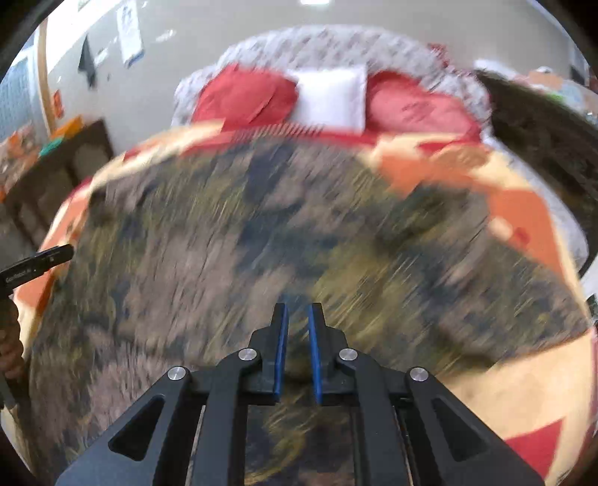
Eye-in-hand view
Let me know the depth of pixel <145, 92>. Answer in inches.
Roughly 37.4 in.

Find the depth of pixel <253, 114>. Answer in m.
Around 0.553 m.

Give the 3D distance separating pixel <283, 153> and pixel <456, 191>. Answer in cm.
About 17.7 cm.

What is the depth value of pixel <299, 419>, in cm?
10.8 cm.

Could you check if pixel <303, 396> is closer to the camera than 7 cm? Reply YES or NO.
NO.

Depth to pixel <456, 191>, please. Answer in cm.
Depth: 16.7 cm.

